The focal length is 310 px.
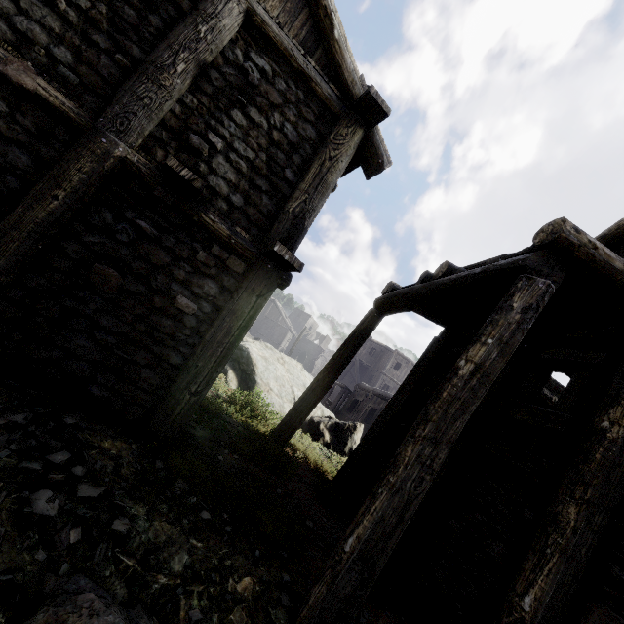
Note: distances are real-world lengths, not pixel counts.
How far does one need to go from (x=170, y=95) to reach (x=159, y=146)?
2.16 feet

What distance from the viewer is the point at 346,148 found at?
509 cm

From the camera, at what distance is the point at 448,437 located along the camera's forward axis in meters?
3.24

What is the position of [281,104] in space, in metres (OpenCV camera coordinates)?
(-0.47, -3.16, 4.76)

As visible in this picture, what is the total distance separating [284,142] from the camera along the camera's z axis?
4805mm

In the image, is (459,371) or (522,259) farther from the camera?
(522,259)

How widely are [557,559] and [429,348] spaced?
17.5 feet

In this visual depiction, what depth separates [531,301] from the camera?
3.58 metres

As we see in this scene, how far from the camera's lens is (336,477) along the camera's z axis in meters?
7.75

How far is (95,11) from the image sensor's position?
12.3 feet

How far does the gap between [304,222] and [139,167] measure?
227 centimetres

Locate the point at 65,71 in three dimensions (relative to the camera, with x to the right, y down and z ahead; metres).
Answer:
(-2.82, -2.76, 3.58)

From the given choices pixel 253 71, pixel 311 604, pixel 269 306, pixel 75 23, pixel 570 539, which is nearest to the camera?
pixel 311 604

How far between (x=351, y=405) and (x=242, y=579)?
1702cm

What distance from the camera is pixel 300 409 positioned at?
7582 mm

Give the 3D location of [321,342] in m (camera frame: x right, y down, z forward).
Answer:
(2.29, 7.59, 77.12)

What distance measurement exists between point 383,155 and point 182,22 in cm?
340

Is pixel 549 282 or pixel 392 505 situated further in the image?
pixel 549 282

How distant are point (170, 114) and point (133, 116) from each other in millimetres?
486

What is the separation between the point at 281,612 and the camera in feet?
9.78

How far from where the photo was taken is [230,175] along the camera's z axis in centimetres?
446

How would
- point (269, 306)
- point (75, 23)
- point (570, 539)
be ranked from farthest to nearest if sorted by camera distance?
point (269, 306) > point (75, 23) > point (570, 539)

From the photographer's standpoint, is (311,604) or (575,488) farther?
(575,488)
